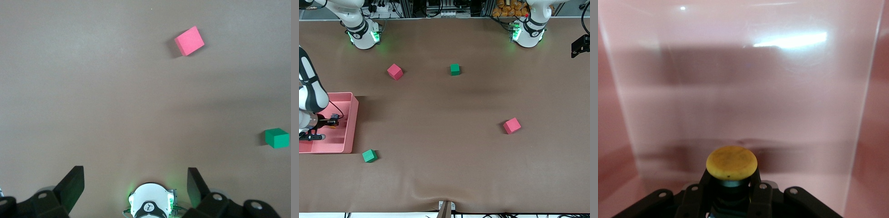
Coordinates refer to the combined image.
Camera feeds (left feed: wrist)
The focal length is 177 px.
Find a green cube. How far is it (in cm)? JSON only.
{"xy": [277, 138], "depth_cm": 59.7}
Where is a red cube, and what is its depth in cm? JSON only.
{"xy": [189, 40], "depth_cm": 50.2}
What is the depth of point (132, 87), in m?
0.610
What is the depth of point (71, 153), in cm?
69.8
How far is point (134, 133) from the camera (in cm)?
66.3
